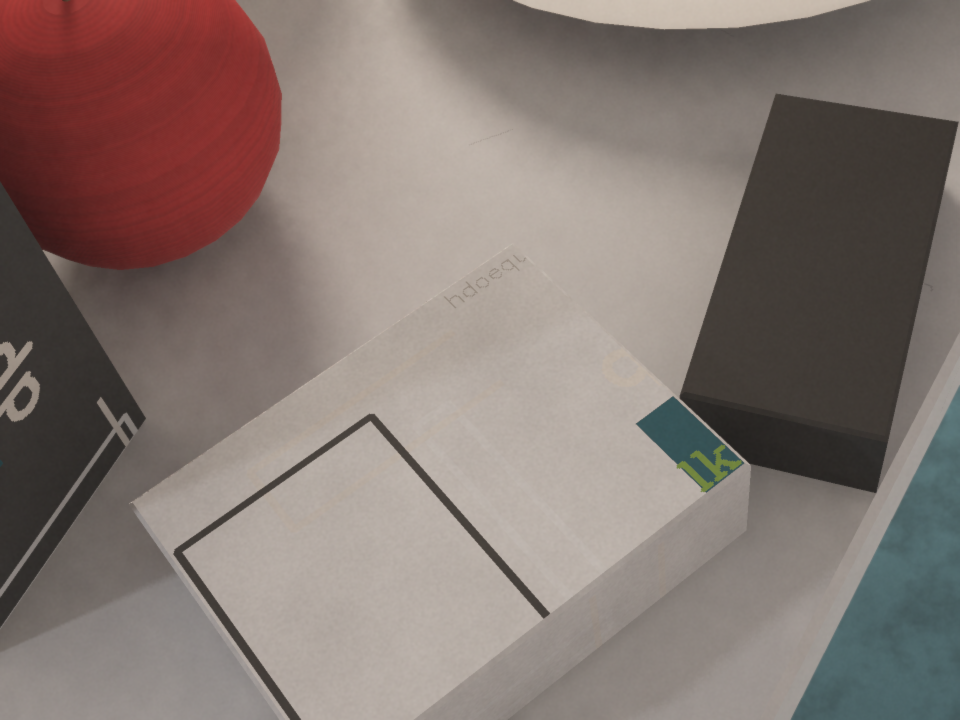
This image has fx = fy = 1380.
Which lies at a shorter distance from the camera: the spot at pixel (715, 376) or the spot at pixel (84, 298)?
Answer: the spot at pixel (715, 376)
Which lies at a shorter distance from the camera: the spot at pixel (184, 459) or the box seen at (449, 509)?
Answer: the box seen at (449, 509)
Which lies at a shorter distance from the camera: the spot at pixel (390, 563) or the spot at pixel (339, 83)?
Answer: the spot at pixel (390, 563)
Say the depth of the spot at pixel (380, 557).
Answer: around 0.244 m
Next, the distance between the box seen at (449, 509) and the spot at pixel (339, 83).
Answer: around 0.145 m
